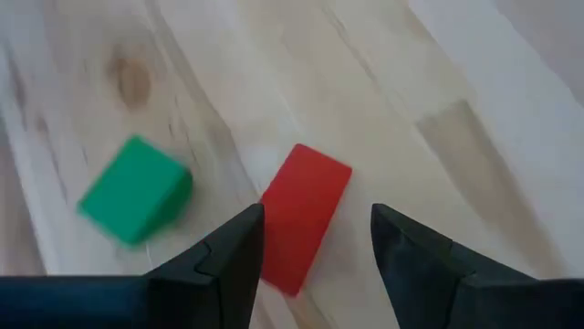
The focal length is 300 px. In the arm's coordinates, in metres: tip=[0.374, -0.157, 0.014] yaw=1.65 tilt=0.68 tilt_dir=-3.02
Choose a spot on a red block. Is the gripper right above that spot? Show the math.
Red block: pixel (306, 215)
Spot straight below the gripper: (319, 225)
Error right in the image ≈ -0.006 m
Error up in the image ≈ 0.004 m
Image right, in the arm's axes = (cos(yaw), sin(yaw)) = (cos(1.65), sin(1.65)) = (-0.079, 0.997)
Image up, in the arm's axes = (-sin(yaw), cos(yaw)) = (-0.997, -0.079)
Move = error right × image right + error up × image up = -0.006 × (-0.079, 0.997) + 0.004 × (-0.997, -0.079) = (-0.004, -0.006) m
Goal = tip + move = (0.374, -0.157) + (-0.004, -0.006) = (0.370, -0.163) m
Length of the move = √((-0.004)² + (-0.006)²) = 0.007 m
Lined up (within 0.02 m)? 0.007 < 0.02, so yes
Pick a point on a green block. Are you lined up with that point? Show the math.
Green block: pixel (135, 190)
Spot straight below the gripper: (319, 225)
Error right in the image ≈ -0.073 m
Error up in the image ≈ 0.012 m
Image right, in the arm's axes = (cos(yaw), sin(yaw)) = (cos(1.65), sin(1.65)) = (-0.079, 0.997)
Image up, in the arm's axes = (-sin(yaw), cos(yaw)) = (-0.997, -0.079)
Move = error right × image right + error up × image up = -0.073 × (-0.079, 0.997) + 0.012 × (-0.997, -0.079) = (-0.006, -0.074) m
Goal = tip + move = (0.374, -0.157) + (-0.006, -0.074) = (0.368, -0.231) m
Length of the move = √((-0.006)² + (-0.074)²) = 0.074 m
Lined up (within 0.02 m)? 0.074 ≥ 0.02, so no
